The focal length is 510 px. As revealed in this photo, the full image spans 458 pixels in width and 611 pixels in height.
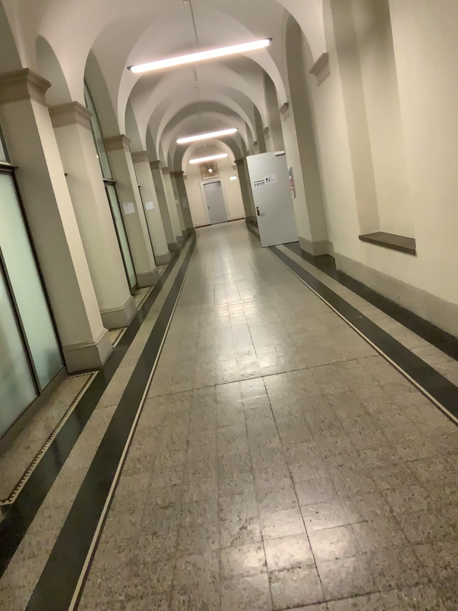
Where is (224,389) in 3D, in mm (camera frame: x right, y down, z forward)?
(-29, 733, 4109)

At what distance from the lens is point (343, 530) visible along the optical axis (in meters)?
2.23

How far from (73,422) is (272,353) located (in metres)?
1.85

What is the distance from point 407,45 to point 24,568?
4384mm

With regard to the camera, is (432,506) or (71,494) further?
(71,494)

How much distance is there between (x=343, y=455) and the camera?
281cm

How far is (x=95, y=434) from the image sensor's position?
3.74 m

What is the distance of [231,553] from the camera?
2225mm

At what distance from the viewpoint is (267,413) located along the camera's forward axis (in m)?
3.54

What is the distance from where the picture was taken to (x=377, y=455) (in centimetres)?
274

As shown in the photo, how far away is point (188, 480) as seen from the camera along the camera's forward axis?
114 inches

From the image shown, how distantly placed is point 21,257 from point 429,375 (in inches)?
145

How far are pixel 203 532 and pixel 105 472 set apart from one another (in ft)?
3.23

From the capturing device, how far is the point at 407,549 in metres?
2.05

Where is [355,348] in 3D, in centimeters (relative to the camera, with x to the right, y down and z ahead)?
(113, 44, 448)

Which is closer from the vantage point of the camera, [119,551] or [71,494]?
[119,551]

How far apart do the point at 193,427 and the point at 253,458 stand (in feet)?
2.24

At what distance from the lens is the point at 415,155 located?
4.32 meters

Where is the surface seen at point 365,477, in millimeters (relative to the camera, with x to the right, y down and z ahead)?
(698, 908, 2574)

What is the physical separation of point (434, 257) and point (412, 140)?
3.45 feet
